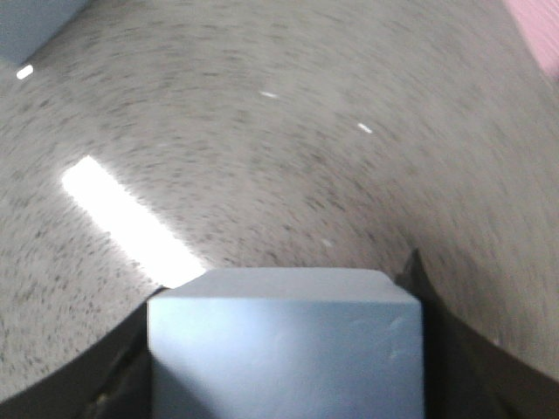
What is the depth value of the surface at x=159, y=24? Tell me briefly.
Around 23.0 centimetres.

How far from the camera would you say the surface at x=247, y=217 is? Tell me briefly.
21.8 centimetres or so.

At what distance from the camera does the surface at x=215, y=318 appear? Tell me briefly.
Around 8.6 centimetres.

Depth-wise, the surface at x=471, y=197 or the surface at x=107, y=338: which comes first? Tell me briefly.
It's the surface at x=107, y=338.

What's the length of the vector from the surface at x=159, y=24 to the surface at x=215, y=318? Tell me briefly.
They're about 19.2 centimetres apart.

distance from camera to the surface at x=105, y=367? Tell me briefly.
Estimated at 7.7 centimetres.

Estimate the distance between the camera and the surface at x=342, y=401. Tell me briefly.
Roughly 8.4 centimetres.

